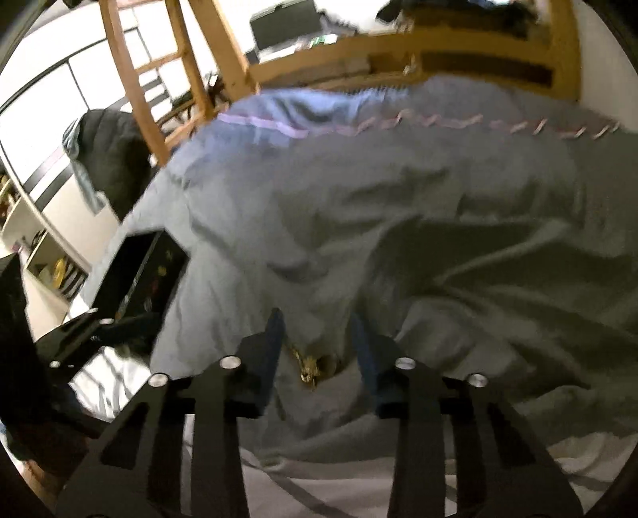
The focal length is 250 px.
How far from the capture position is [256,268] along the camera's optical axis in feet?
0.921

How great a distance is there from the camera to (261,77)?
2.072ft

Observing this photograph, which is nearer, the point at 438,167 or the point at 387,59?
the point at 438,167

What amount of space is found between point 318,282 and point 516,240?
0.667 ft

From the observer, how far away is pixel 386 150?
12.69 inches

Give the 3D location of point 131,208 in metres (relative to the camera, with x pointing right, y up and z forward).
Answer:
(-1.134, 0.296, 1.153)

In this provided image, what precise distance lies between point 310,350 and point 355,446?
0.094 m

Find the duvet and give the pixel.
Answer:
(439, 223)

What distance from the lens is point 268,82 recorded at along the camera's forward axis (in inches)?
27.09

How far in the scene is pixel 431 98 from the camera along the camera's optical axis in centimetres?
35.8

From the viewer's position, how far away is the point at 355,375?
18.2cm

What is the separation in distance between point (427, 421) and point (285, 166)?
0.408m

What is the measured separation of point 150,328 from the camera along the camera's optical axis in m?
0.162

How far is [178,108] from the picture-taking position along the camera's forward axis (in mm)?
1417

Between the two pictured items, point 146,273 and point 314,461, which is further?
point 146,273

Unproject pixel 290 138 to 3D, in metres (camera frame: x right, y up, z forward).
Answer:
(-0.059, 0.242, 0.459)

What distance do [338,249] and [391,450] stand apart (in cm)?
19.7

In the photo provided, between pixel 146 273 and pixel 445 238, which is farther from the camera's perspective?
pixel 146 273
